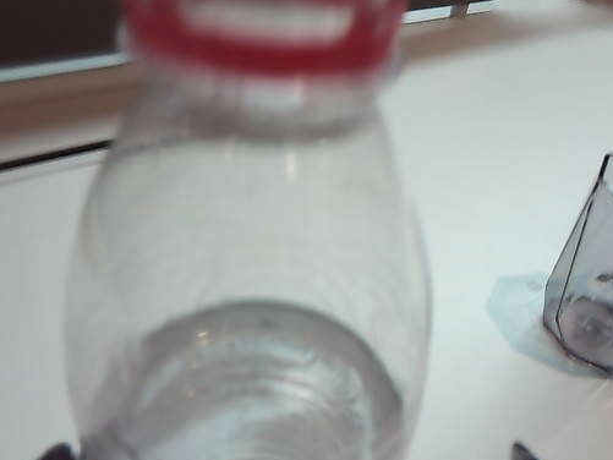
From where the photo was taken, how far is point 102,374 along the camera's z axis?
0.893ft

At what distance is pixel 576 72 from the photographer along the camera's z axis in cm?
67.1

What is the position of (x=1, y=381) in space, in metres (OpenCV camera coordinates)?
(-0.140, 0.070, 0.265)

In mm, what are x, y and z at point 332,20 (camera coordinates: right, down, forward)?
(30, -243, 652)

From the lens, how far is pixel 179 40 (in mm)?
546

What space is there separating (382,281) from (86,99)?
0.315 meters

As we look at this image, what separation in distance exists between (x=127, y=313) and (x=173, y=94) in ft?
0.890

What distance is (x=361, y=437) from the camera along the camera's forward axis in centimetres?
25.3

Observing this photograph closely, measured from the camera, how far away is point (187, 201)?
0.391 meters

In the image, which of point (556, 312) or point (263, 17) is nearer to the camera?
point (556, 312)

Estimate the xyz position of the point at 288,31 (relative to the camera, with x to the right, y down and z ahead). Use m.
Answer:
(-0.019, -0.210, 0.597)

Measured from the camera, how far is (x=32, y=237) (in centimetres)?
34.6

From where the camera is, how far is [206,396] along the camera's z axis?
0.875 ft

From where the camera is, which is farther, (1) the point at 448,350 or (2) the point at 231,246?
(2) the point at 231,246

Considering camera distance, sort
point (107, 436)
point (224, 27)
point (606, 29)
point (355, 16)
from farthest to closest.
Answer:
point (606, 29) → point (355, 16) → point (224, 27) → point (107, 436)

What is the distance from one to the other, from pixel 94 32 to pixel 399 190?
0.311m

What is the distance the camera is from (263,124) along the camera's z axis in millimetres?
490

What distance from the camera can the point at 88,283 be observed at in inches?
12.60

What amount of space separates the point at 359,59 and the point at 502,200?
0.284 meters

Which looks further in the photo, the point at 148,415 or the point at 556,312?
the point at 556,312

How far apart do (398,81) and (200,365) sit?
41.7 centimetres

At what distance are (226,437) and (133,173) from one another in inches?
9.00

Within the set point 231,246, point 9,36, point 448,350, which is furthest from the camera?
point 9,36
